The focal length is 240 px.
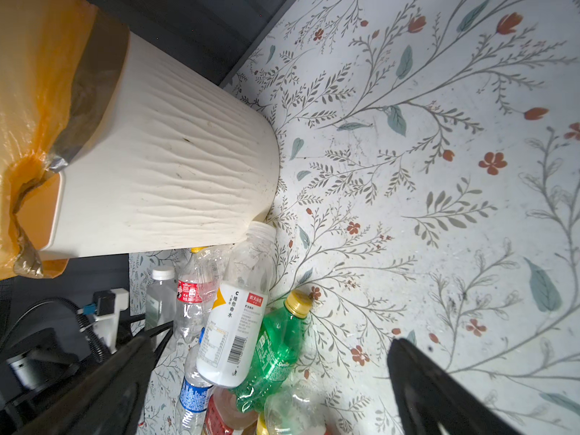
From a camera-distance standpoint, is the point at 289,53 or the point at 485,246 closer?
the point at 485,246

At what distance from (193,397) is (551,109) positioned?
508mm

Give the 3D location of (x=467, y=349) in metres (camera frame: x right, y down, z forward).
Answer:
(0.142, 0.100, 0.212)

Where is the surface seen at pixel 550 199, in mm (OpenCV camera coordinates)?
(183, -12, 188)

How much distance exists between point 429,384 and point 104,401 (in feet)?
0.314

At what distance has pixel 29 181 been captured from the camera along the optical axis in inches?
6.22

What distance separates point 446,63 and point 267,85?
24.5 centimetres

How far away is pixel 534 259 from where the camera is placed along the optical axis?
0.627ft

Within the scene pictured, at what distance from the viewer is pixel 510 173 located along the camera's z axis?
20.2 cm

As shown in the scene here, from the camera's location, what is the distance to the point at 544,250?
18.8 cm

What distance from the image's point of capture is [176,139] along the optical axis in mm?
225

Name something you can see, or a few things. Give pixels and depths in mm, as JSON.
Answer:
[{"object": "bin", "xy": [168, 169], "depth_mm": 224}]

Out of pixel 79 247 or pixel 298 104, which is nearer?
pixel 79 247

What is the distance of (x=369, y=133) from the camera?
0.275 m

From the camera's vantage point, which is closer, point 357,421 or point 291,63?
point 357,421

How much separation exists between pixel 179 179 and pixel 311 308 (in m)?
0.202

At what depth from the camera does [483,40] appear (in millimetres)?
216

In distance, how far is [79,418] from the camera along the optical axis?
0.195 ft
